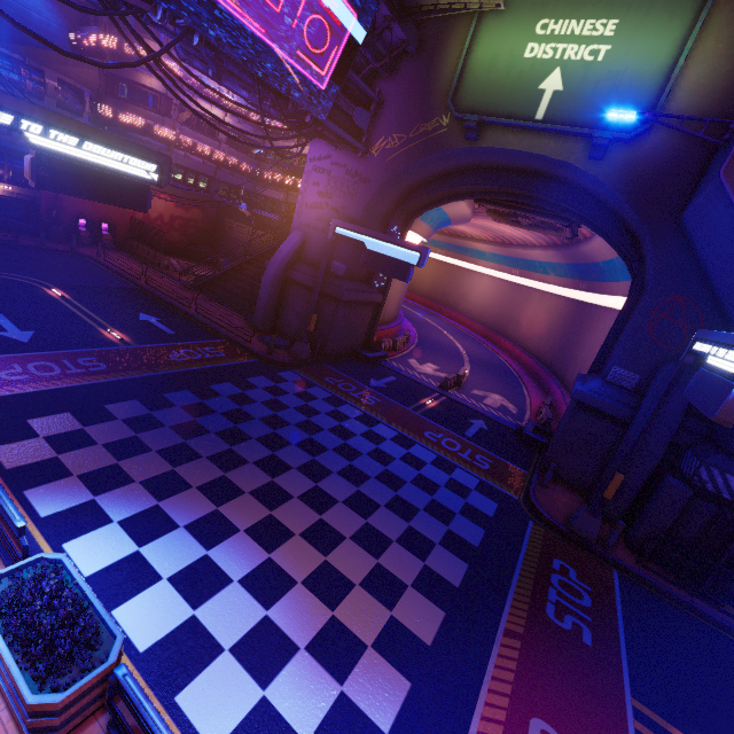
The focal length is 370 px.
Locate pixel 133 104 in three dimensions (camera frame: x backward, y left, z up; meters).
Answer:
(-29.44, 18.72, 21.02)

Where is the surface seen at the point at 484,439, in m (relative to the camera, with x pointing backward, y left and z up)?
(-17.56, -5.63, -3.49)

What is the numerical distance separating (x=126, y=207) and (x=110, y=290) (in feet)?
45.6

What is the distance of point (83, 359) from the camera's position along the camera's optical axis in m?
13.3

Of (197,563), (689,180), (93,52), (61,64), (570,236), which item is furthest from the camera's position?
(93,52)

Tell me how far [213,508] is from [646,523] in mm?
13273

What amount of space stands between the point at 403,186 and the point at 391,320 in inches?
493

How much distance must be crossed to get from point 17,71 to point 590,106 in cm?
3217

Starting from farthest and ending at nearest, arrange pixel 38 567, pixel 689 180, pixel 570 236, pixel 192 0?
pixel 570 236, pixel 689 180, pixel 192 0, pixel 38 567

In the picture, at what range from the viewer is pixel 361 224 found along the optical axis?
64.1ft

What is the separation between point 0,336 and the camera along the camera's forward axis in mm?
13070

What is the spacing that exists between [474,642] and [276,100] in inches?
694

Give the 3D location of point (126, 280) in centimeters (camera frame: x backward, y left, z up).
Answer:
(-2395, 1568, 565)

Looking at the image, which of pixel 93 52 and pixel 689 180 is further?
pixel 93 52

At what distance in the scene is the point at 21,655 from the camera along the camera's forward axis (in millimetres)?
4617

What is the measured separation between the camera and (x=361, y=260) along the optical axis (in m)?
17.2

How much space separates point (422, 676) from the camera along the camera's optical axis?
22.1 feet

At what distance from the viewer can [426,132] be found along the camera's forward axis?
17016 millimetres

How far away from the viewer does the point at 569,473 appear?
1527 cm

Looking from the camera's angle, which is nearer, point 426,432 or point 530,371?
point 426,432

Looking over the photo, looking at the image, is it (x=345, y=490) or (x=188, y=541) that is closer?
(x=188, y=541)

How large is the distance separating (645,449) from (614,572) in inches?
170

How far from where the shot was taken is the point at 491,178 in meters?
18.2
